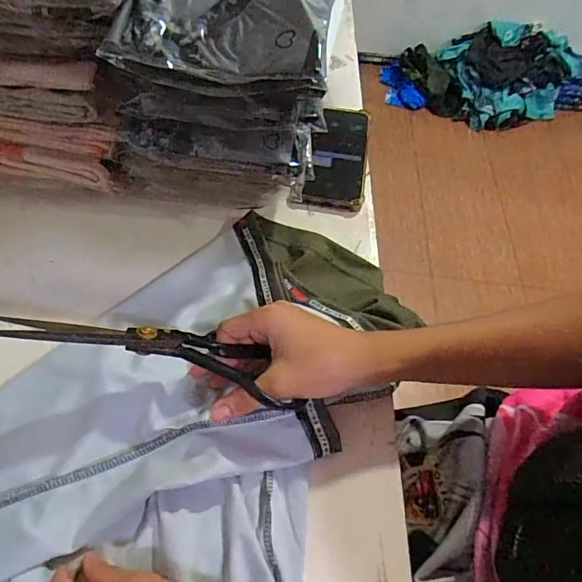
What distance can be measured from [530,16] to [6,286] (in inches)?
81.68

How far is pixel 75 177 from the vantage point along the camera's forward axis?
487 mm

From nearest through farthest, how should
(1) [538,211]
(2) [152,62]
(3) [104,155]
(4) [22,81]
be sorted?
(2) [152,62], (4) [22,81], (3) [104,155], (1) [538,211]

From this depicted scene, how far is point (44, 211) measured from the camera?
0.487 meters

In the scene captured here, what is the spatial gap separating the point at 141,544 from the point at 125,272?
247mm

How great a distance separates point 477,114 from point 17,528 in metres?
2.021

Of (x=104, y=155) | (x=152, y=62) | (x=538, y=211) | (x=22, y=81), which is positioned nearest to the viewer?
(x=152, y=62)

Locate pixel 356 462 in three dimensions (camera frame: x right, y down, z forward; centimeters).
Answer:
(5.1, 13.7, 40.6)

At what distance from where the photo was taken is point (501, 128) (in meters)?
1.956

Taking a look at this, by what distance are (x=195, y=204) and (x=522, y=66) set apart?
71.53 inches

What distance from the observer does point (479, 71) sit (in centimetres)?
184.1

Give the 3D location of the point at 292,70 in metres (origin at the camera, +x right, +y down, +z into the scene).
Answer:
(0.000, -0.178, 0.369)

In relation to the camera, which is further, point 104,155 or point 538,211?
point 538,211

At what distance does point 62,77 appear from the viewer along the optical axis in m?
0.402

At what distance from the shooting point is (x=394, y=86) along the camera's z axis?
6.581ft

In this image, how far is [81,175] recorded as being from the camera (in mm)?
487

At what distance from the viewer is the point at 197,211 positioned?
52.3 centimetres

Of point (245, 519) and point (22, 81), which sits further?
point (22, 81)

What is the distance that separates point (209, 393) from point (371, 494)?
152 millimetres

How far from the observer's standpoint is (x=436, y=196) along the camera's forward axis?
1751 mm

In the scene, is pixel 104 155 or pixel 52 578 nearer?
pixel 52 578

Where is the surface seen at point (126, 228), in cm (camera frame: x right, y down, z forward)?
(-18.2, -7.0, 50.0)

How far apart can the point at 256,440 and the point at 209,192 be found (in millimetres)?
273
